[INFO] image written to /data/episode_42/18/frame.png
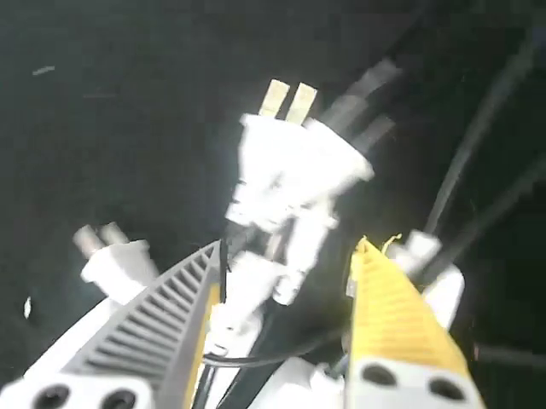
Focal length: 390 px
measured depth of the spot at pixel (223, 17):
14 centimeters.
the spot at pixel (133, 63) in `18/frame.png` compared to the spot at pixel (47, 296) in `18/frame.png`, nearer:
The spot at pixel (133, 63) in `18/frame.png`.
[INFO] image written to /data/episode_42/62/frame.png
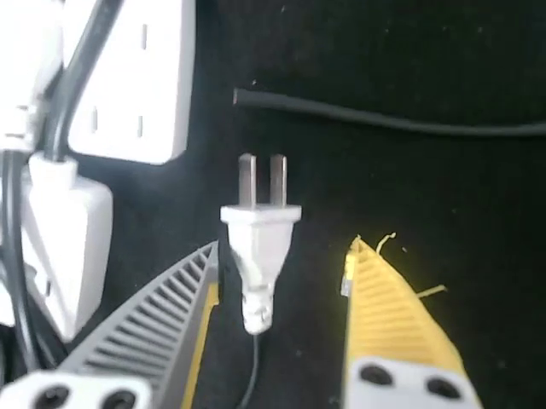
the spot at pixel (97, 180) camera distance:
13 centimeters.
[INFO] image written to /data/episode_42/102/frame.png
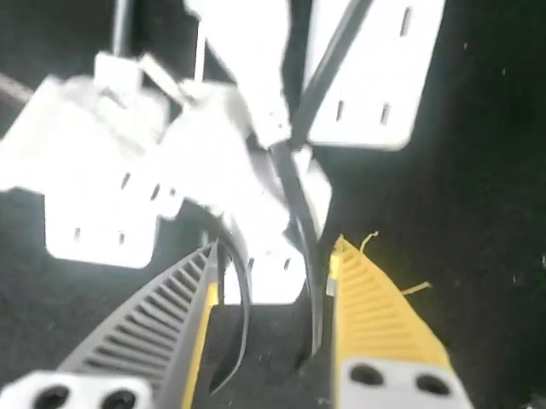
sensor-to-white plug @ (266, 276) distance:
13 centimeters.
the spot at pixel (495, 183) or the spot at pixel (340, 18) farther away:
The spot at pixel (495, 183).
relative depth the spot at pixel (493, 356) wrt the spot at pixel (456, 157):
5 centimeters.
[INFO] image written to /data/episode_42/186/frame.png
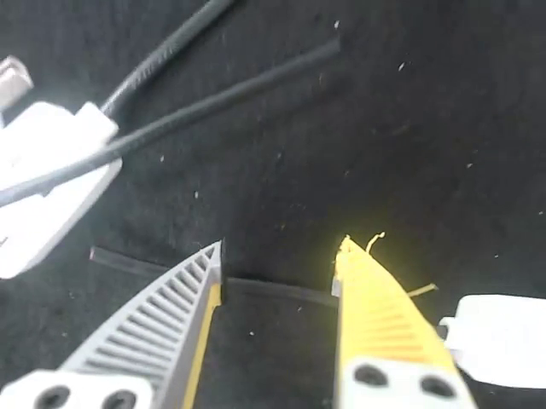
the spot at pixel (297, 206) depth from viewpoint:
15 centimeters.
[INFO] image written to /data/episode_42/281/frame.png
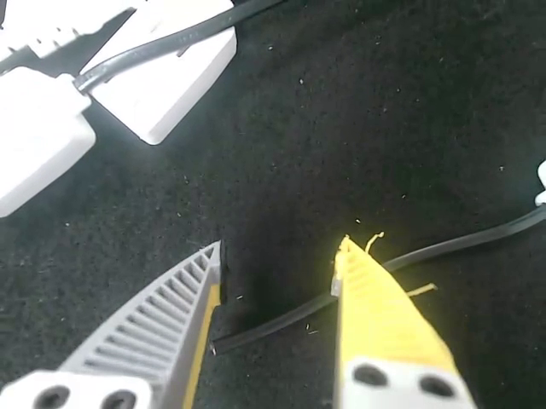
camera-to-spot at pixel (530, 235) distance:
15 centimeters.
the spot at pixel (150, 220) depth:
15 centimeters.
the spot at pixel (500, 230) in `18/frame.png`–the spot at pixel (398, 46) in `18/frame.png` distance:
7 centimeters.
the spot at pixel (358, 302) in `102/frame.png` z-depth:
10 centimeters.
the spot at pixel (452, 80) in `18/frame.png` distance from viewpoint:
13 centimeters.
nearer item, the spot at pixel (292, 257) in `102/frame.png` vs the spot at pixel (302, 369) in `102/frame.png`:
The spot at pixel (292, 257) in `102/frame.png`.
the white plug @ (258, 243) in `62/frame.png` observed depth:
11 centimeters.
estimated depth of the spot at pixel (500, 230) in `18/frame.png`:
14 centimeters.
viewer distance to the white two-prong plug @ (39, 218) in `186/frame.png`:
12 centimeters.
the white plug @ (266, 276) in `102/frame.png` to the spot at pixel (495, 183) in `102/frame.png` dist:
8 centimeters.
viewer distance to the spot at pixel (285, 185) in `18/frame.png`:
13 centimeters.
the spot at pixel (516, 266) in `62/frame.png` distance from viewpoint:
13 centimeters.
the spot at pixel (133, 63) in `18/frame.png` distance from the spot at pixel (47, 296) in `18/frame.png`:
10 centimeters.
